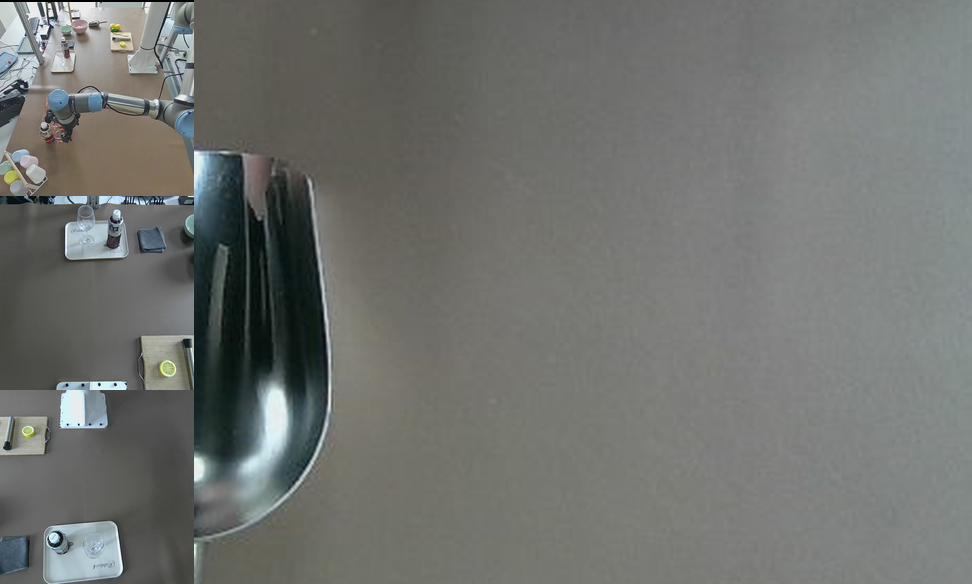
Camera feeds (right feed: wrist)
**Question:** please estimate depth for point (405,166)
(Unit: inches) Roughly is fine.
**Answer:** About 15 inches

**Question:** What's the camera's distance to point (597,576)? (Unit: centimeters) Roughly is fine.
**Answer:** About 38 centimeters

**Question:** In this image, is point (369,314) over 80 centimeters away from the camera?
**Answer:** No

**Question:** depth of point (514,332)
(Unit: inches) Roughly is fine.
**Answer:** About 15 inches

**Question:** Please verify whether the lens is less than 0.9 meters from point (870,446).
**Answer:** Yes

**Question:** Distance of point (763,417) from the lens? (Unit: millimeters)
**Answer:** About 396 millimeters

